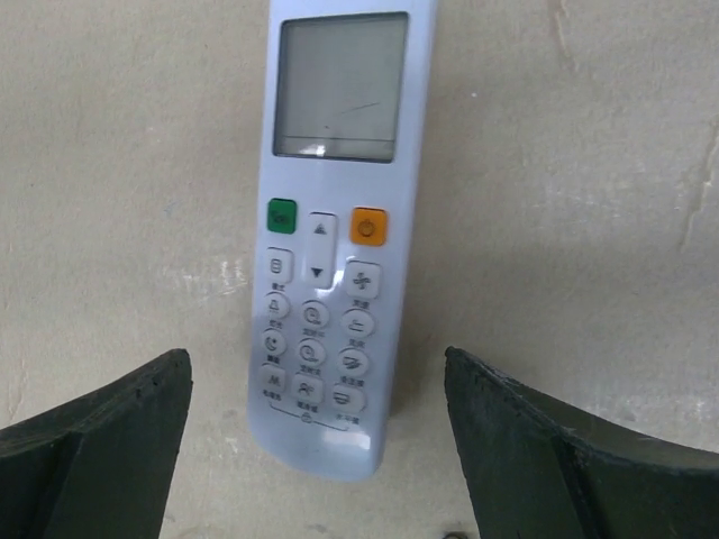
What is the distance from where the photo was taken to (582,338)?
0.477 feet

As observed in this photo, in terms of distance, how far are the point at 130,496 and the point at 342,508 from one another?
9.1 cm

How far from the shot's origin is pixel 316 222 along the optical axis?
0.438 ft

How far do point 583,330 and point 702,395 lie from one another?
3.6 cm

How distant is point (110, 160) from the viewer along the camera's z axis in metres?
0.167

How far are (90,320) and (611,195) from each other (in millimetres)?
182

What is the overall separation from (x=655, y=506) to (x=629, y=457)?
0.44 inches

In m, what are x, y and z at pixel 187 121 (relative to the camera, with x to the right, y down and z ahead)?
(-0.058, -0.049, 0.159)

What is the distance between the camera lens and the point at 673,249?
0.451ft

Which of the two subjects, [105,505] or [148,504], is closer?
[105,505]

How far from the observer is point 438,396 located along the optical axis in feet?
0.514

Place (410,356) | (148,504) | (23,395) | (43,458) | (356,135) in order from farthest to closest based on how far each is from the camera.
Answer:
(23,395) > (410,356) > (356,135) > (148,504) > (43,458)

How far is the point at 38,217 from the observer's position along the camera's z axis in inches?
6.98

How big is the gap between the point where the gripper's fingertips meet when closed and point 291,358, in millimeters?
10

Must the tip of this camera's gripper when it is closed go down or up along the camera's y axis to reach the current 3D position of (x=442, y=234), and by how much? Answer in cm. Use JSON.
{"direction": "up", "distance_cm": 3.9}

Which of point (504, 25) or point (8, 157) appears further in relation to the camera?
point (8, 157)

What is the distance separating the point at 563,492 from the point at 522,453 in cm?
1.5

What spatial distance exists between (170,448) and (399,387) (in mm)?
72

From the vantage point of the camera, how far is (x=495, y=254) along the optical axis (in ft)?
0.481

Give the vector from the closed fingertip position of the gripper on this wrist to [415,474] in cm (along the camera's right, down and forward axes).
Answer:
(3.1, 4.0, 1.5)

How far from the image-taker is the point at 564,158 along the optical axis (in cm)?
13.9

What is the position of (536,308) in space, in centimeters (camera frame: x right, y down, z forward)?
(5.2, 1.1, 14.7)

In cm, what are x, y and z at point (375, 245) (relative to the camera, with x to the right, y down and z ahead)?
(0.4, -0.6, 13.1)

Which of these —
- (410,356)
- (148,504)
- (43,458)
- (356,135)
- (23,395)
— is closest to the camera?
(43,458)

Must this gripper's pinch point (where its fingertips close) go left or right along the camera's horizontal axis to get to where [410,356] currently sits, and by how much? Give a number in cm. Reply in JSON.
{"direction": "right", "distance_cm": 2.9}

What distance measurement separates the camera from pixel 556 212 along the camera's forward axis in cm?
14.2

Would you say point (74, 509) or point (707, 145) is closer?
point (74, 509)
